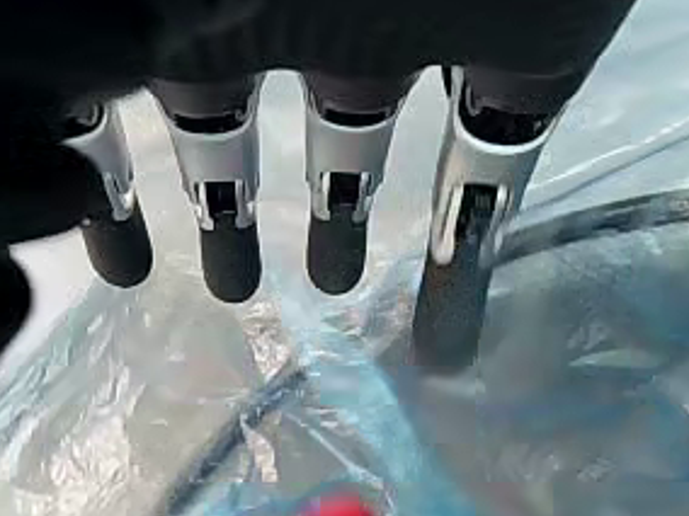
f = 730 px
Prompt: Distance of the spot at pixel (117, 61) from the lens?
Response: Looks like 6.1 cm.

Prompt: Distance of the spot at pixel (52, 110) from the lens?
Response: Looks like 6.1 cm.

Prompt: Distance of the spot at pixel (532, 8) from the lens?
Response: Looks like 7.6 cm.

Prompt: Distance of the spot at pixel (442, 197) from the lens?
Response: Looks like 13.8 cm.

Prompt: Distance of the spot at pixel (372, 168) from the lens?
Response: Looks like 14.1 cm.

